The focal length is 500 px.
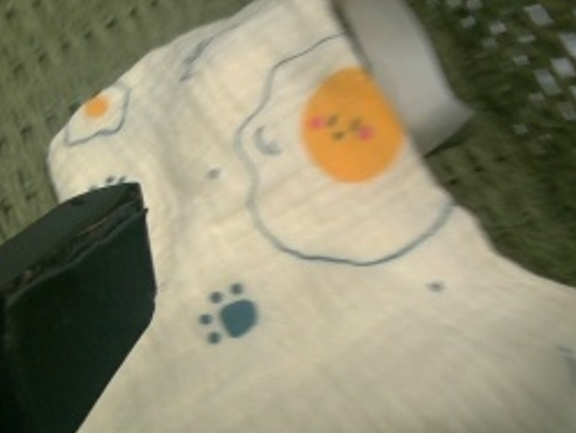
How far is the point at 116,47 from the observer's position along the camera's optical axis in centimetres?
22.2

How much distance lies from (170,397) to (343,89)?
111 mm

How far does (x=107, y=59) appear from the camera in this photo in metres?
0.221

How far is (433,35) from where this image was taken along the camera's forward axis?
19.9 centimetres

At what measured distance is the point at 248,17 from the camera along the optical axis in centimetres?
17.5

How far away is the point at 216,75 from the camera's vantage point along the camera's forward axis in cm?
17.0

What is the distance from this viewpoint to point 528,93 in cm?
16.0

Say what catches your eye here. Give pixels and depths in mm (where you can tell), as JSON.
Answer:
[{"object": "printed cloth", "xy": [329, 285], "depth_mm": 159}, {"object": "white band", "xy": [392, 47]}]

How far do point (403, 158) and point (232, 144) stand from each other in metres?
0.055

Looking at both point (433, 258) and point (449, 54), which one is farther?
point (449, 54)

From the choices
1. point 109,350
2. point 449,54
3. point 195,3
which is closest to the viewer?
point 109,350

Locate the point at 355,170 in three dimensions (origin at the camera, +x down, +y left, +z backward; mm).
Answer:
(-14, -21, -156)

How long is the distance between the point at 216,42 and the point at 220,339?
0.098 m

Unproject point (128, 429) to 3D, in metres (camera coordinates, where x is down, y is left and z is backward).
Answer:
(0.064, 0.047, -0.159)

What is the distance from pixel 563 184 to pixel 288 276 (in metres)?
0.100

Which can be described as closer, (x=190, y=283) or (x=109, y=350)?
(x=109, y=350)

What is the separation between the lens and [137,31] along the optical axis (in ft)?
0.731

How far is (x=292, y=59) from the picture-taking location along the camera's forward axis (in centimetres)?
16.5
